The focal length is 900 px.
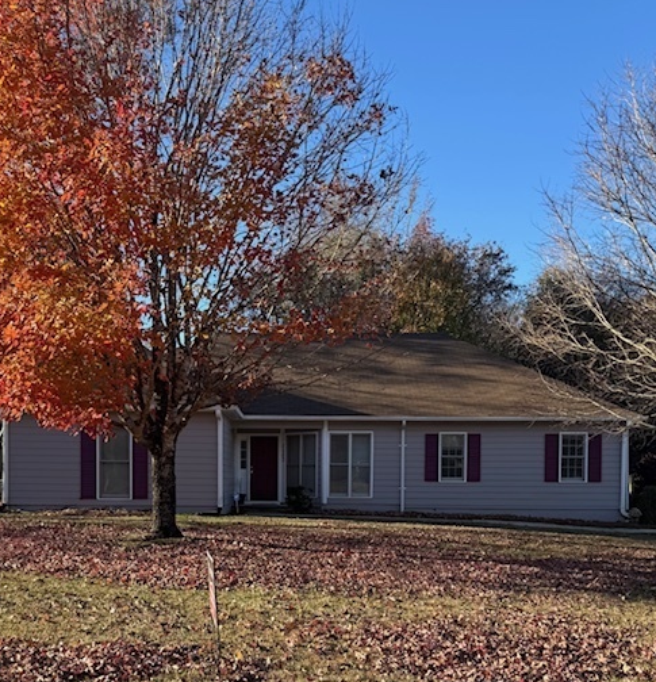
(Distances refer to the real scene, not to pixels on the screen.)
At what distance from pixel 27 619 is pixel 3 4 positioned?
25.1 feet

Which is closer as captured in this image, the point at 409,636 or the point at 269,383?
the point at 409,636

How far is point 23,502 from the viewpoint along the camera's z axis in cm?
2079

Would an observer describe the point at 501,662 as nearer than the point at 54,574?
Yes

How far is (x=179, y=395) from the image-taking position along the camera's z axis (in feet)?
46.1

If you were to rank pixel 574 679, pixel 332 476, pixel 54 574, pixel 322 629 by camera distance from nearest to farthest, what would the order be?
pixel 574 679 → pixel 322 629 → pixel 54 574 → pixel 332 476

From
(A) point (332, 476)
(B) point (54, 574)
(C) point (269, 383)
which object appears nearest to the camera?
(B) point (54, 574)

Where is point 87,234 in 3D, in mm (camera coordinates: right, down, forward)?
(-3165, -1396, 11783)

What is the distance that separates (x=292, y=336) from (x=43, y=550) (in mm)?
4830

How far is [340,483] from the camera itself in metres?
23.4

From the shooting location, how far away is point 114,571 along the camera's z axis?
1149cm

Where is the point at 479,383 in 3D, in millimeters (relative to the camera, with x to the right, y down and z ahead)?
(4196, 1183, 25232)

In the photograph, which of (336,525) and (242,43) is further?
(336,525)

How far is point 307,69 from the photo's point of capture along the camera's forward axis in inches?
514

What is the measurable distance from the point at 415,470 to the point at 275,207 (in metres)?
11.9

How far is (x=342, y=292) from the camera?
52.3ft

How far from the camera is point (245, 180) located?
40.7 ft

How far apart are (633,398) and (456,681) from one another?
12.0 meters

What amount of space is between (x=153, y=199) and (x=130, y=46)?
7.69ft

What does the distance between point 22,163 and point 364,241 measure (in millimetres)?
6043

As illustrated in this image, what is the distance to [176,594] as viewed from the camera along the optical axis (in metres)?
10.1

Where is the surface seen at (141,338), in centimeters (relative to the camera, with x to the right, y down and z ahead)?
(-257, -3, 1235)

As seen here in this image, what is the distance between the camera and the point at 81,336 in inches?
427
